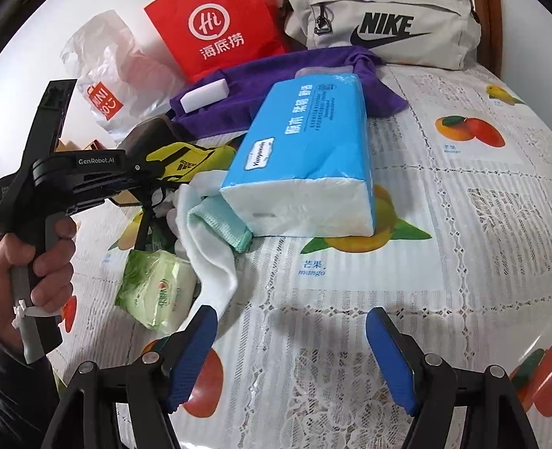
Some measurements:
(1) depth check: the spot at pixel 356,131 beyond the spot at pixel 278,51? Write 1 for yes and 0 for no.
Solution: 0
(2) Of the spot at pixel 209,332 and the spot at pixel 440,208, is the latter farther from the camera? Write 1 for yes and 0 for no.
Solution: 1
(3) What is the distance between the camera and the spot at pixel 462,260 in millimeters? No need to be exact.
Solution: approximately 119 mm
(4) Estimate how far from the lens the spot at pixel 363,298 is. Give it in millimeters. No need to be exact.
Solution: approximately 130 mm
